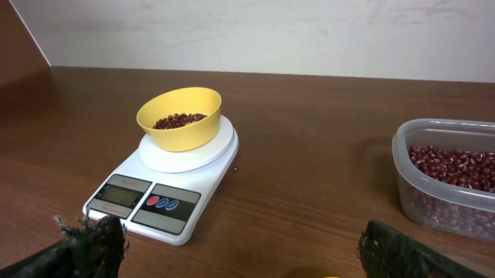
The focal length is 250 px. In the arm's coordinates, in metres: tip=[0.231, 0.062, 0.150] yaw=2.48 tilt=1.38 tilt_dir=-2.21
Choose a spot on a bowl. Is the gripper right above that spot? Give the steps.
Bowl: pixel (182, 133)
Spot straight below the gripper: below the picture
Offset right in the picture ≈ -0.090 m
Offset up in the picture ≈ 0.197 m
Picture right, in the arm's axes = (cos(yaw), sin(yaw)) = (cos(2.48), sin(2.48)) = (-0.789, 0.614)
Picture up, in the arm's axes = (-sin(yaw), cos(yaw)) = (-0.614, -0.789)
Move = offset right × picture right + offset up × picture up = -0.090 × (-0.789, 0.614) + 0.197 × (-0.614, -0.789) = (-0.050, -0.211) m
Target = tip + move = (0.231, 0.062) + (-0.050, -0.211) = (0.181, -0.149) m
Length of the move = √((-0.050)² + (-0.211)²) = 0.217 m
Lined up (within 0.02 m)? 0.217 ≥ 0.02, so no
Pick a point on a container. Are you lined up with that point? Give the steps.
Container: pixel (421, 202)
Spot straight below the gripper: below the picture
Offset right in the picture ≈ 0.155 m
Offset up in the picture ≈ 0.103 m
Picture right, in the arm's axes = (cos(yaw), sin(yaw)) = (cos(2.48), sin(2.48)) = (-0.789, 0.614)
Picture up, in the arm's axes = (-sin(yaw), cos(yaw)) = (-0.614, -0.789)
Move = offset right × picture right + offset up × picture up = 0.155 × (-0.789, 0.614) + 0.103 × (-0.614, -0.789) = (-0.186, 0.014) m
Target = tip + move = (0.231, 0.062) + (-0.186, 0.014) = (0.045, 0.076) m
Length of the move = √((-0.186)² + 0.014²) = 0.187 m
Lined up (within 0.02 m)? 0.187 ≥ 0.02, so no
